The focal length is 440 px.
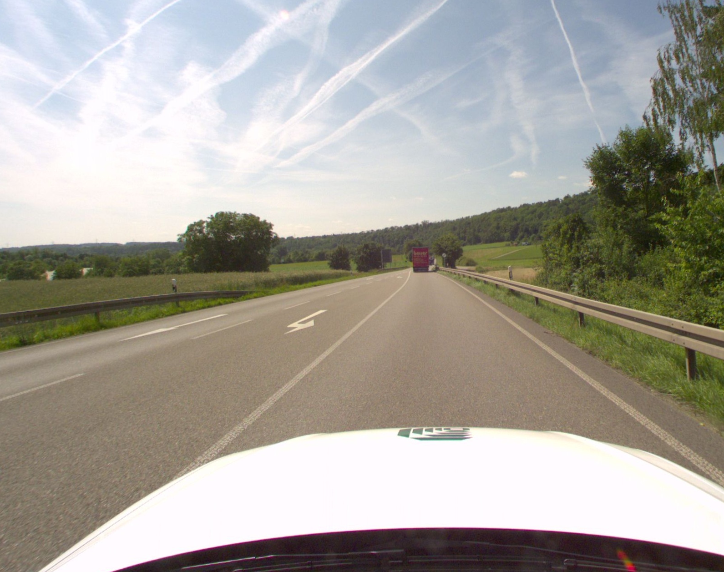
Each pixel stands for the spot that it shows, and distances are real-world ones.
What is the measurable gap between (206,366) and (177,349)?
86.2 inches

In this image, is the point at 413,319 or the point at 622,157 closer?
the point at 413,319

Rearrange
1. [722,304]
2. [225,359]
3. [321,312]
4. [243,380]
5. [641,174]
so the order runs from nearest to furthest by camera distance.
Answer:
[243,380], [225,359], [722,304], [321,312], [641,174]

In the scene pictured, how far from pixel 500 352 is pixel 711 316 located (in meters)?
6.64

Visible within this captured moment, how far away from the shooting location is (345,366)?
6829 millimetres

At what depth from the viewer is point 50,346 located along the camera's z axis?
37.3 ft

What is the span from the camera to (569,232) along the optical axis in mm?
20815

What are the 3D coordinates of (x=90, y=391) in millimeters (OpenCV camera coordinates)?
(-3428, 1314, 6378)

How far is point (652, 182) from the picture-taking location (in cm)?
2293

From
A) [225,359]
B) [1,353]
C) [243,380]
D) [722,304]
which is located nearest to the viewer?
[243,380]

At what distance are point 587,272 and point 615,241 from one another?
1.85 meters

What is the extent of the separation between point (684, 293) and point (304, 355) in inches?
412

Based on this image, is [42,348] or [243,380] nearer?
[243,380]

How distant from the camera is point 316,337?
949 cm

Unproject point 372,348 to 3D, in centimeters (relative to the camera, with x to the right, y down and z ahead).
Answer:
(24, 111, 814)

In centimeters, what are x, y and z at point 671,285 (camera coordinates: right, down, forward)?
(897, 0, 1162)

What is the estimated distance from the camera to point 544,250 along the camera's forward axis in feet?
77.6

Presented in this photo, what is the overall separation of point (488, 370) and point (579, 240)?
18206 mm

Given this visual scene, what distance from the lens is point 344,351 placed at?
7.94 m

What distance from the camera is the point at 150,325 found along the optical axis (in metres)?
14.3

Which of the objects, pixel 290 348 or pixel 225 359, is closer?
pixel 225 359

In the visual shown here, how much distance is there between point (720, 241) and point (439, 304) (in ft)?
28.2

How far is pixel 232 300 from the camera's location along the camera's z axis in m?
21.8
